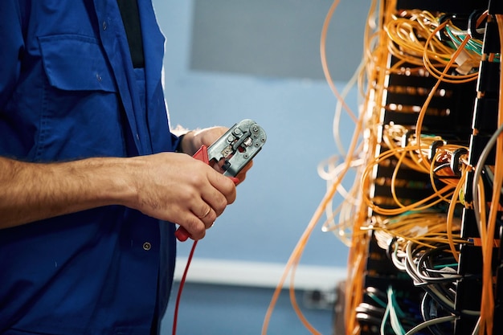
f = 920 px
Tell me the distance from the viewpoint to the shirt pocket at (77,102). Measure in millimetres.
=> ~1201 millimetres.
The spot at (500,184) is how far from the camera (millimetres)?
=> ~956 millimetres.
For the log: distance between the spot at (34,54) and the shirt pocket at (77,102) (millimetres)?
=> ~85 millimetres.
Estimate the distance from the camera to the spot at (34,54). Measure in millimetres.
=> ~1160 millimetres.
